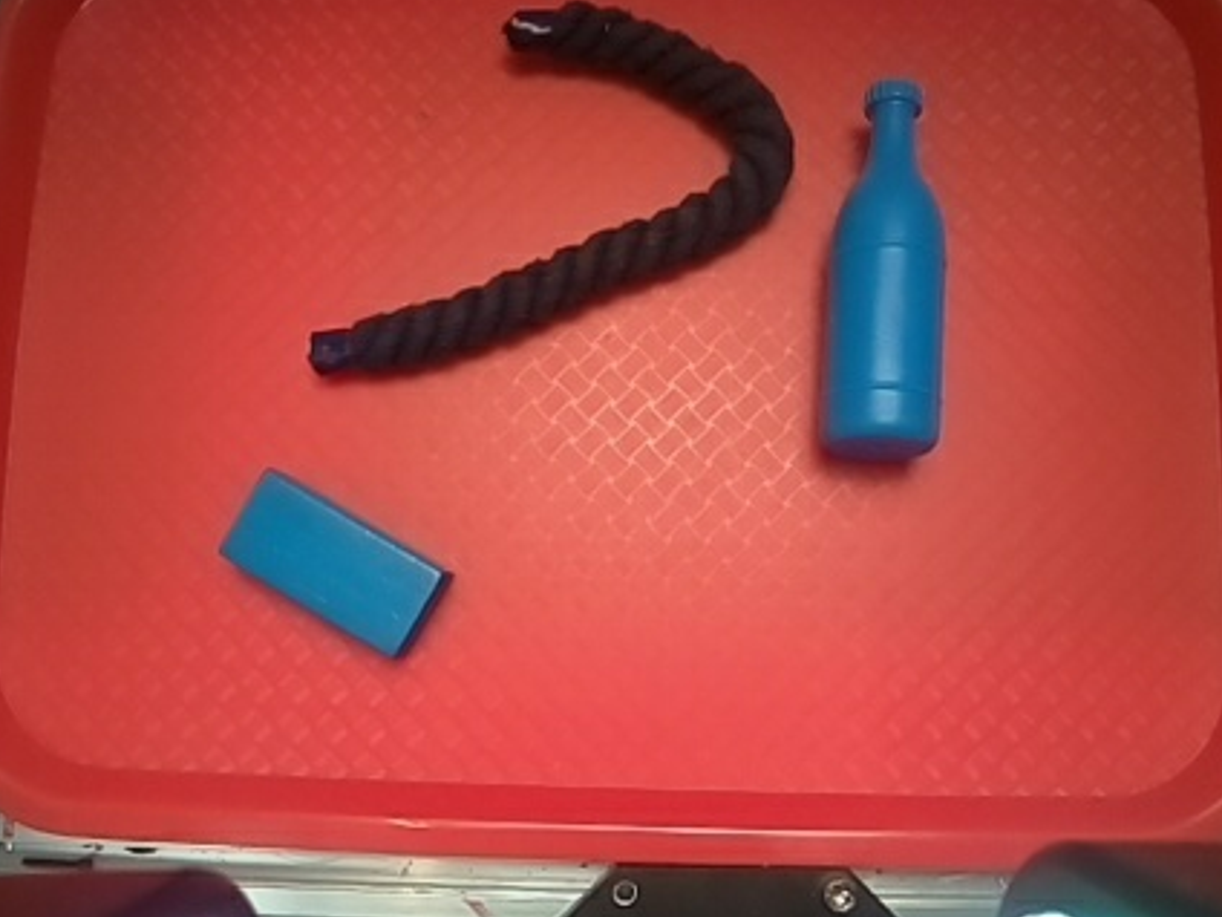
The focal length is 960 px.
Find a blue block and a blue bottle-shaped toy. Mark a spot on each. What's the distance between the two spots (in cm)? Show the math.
Blue block: pixel (332, 563), depth ≈ 28.3 cm
Blue bottle-shaped toy: pixel (883, 272), depth ≈ 27.3 cm
Offset across the image ≈ 18.2 cm
Depth offset = 28.3 - 27.3 = 1.0 cm
Total distance = √(offset across the image² + depth offset²) = √(18.2² + 1.0²) = 18.2 cm
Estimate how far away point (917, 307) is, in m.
0.271
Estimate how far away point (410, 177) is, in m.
0.300
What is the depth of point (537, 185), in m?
0.299
